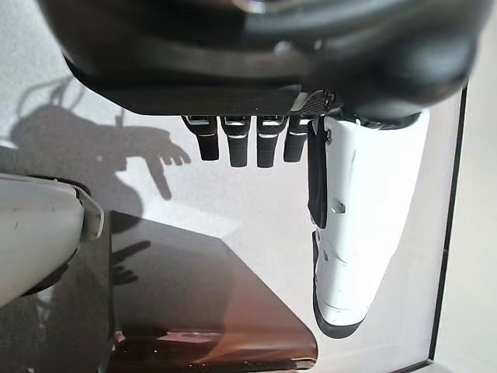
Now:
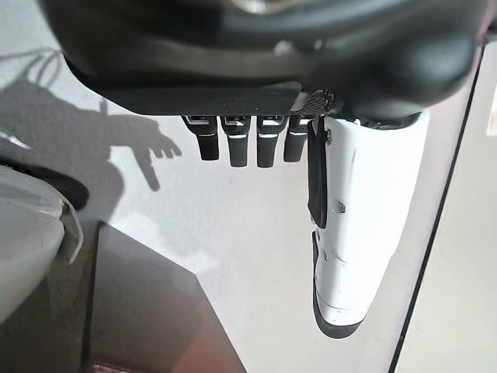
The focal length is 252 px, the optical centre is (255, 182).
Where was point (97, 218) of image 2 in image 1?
[109, 211]
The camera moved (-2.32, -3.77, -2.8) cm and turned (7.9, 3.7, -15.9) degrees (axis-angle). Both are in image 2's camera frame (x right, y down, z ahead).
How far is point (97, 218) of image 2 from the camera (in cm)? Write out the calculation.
Same point in image 1: (109, 211)
Lens distortion: small
Corrected for the turn = (109, 211) rotated by (-7.9, -3.7, 15.9) degrees = (77, 202)
Parallax in x = 77 - 97 = -20 px
Pixels from centre = 77 - 255 = -178 px
Depth = (focal length · move right - pixels from centre · move ahead) / parallax = (252 · (-2.32) - (-178) · (-2.8)) / (-20) = (-584.64 - 498.4) / (-20) = -1083.04 / (-20) = 54.2 cm
